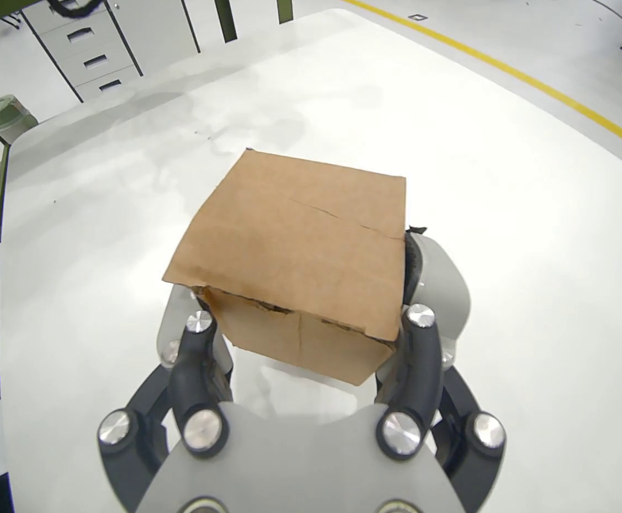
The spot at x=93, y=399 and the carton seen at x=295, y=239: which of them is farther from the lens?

the spot at x=93, y=399

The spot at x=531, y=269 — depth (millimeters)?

about 200 millimeters

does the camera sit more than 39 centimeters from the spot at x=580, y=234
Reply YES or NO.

NO

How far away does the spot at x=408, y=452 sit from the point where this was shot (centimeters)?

about 5.4 centimeters

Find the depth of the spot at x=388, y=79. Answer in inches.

about 13.1 inches

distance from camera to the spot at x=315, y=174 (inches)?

about 4.5 inches

